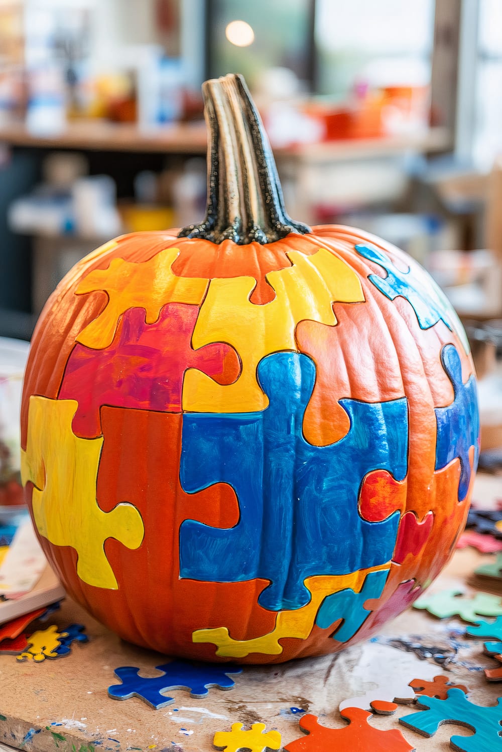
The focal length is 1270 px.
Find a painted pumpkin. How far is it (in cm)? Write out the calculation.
Pixel: (248, 423)
Edges: (234, 76), (256, 663)
Span in pixels = √((256 - 234)² + (663 - 76)²) = 587 px
Actual span ≈ 32.0 cm
Distance from the camera = focal length × actual span / span in pixels = 1270 × 32.0 / 587 = 69.2 cm
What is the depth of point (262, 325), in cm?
68.1
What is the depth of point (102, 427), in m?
0.688
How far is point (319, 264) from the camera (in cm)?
71.5
